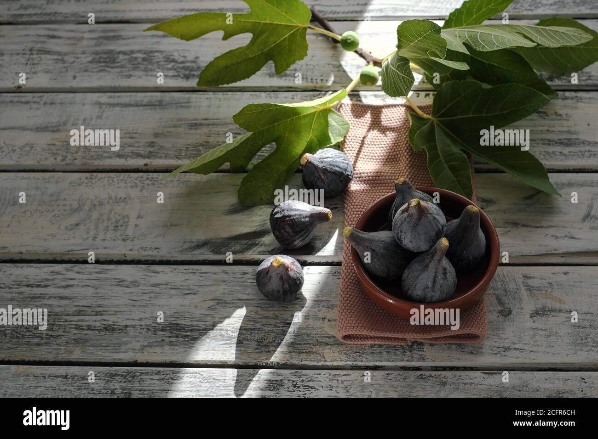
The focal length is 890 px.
The ripe purple fig near [379, 252] is how far from the camera? Use millimeters.
=> 807 mm
Would the terracotta ceramic bowl near [464, 281] make it through a 200 mm-wide passage? Return a boolean.
=> true
What's the pink knitted napkin near [366, 187]'s width? Use millimeters.
=> 144 mm
Need to know how long the green fig leaf near [287, 139] is before moving on. Use millimeters.
=> 202 mm
With the gripper opened to 23 mm, will the ripe purple fig near [379, 252] fit between the fingers? Return a boolean.
=> false
The ripe purple fig near [379, 252]: how long? Use millimeters.
=> 66 mm
